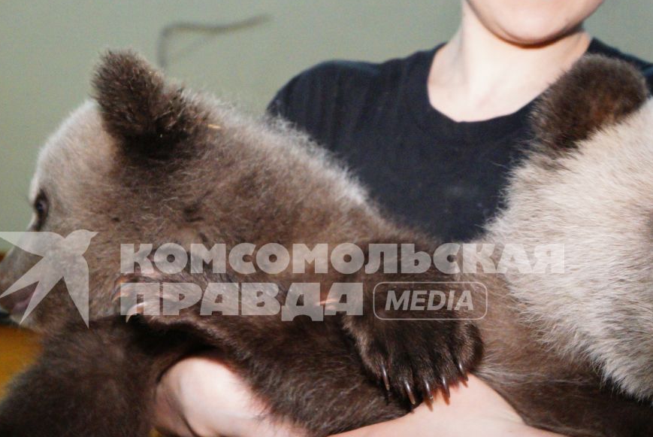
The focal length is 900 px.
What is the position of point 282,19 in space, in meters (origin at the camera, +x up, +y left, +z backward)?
(1.91, 0.43, -8.81)

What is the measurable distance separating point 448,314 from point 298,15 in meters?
7.64

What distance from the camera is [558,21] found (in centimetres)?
186

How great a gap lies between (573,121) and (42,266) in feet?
3.33

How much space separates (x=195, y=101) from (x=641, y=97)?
79 centimetres

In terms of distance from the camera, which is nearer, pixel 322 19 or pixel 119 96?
pixel 119 96

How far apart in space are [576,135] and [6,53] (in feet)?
32.2

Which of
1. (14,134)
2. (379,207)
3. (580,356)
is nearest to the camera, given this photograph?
(580,356)

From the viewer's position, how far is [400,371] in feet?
4.28

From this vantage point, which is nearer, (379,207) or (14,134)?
(379,207)

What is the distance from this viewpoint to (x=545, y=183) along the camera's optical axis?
162 cm

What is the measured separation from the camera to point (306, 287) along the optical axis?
1.43 m

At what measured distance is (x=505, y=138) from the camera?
183 cm

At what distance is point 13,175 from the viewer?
10.2 meters

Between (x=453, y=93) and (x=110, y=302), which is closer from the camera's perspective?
(x=110, y=302)

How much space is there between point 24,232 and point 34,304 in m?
0.25

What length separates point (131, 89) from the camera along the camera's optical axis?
4.97 ft

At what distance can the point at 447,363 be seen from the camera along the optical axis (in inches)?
52.2

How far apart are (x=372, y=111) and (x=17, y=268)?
844mm

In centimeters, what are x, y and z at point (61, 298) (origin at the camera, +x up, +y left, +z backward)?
(-15, 50, -166)

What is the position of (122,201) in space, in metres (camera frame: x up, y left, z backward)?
(0.03, 0.37, -1.63)

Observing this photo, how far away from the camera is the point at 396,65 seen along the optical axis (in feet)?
7.05

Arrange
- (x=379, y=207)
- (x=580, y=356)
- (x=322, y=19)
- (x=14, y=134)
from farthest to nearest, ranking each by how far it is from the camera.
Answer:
(x=14, y=134) → (x=322, y=19) → (x=379, y=207) → (x=580, y=356)
